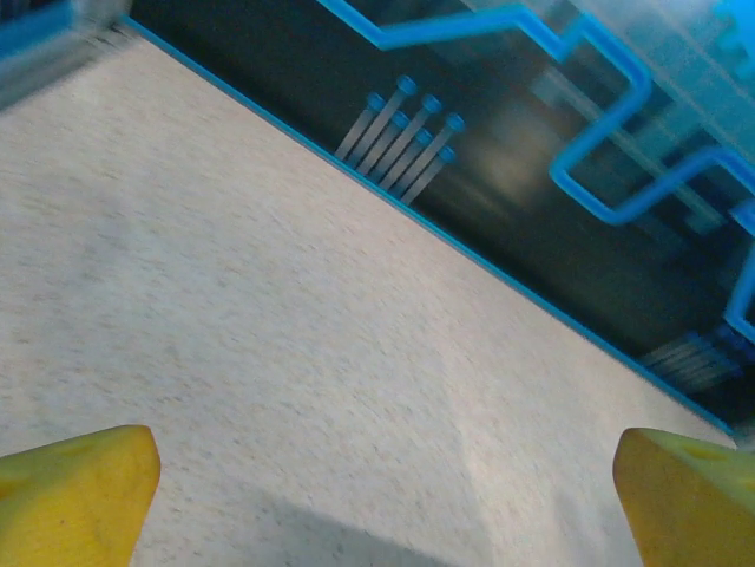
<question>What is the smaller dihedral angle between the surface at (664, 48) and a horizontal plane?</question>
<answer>89°</answer>
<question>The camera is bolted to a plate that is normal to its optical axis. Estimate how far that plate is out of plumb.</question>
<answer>42°</answer>
